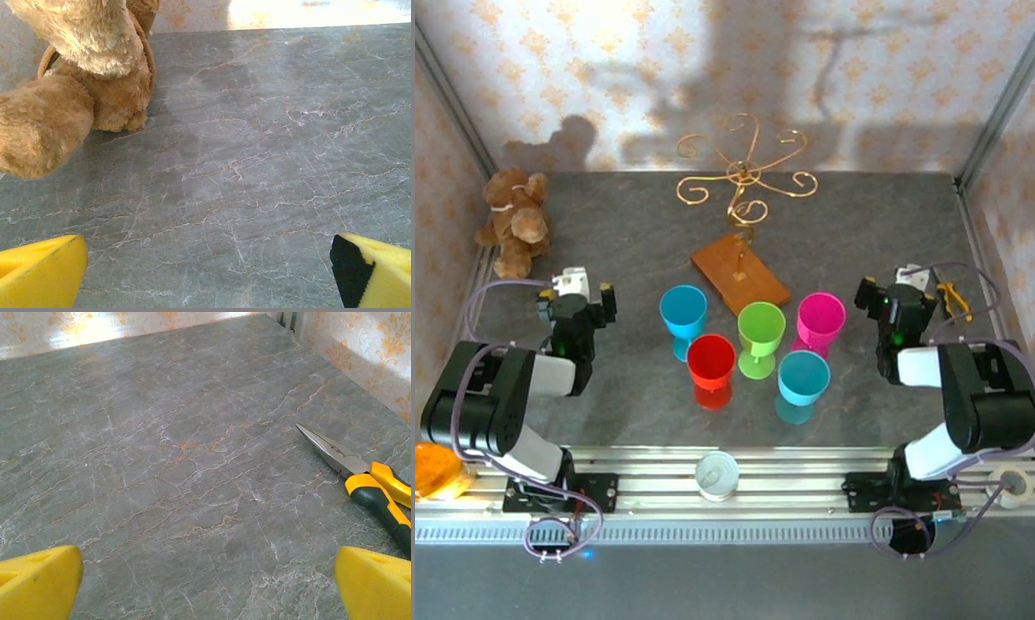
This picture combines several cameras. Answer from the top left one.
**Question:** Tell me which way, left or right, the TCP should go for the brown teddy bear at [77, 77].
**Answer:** The side of the gripper that the brown teddy bear at [77, 77] is on is the left.

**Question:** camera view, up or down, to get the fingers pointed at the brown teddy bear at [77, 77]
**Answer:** Seen from the hand camera, aiming at the brown teddy bear at [77, 77] calls for a shift up.

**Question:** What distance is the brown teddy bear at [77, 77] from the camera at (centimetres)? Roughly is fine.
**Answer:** The brown teddy bear at [77, 77] is at a depth of 22 centimetres.

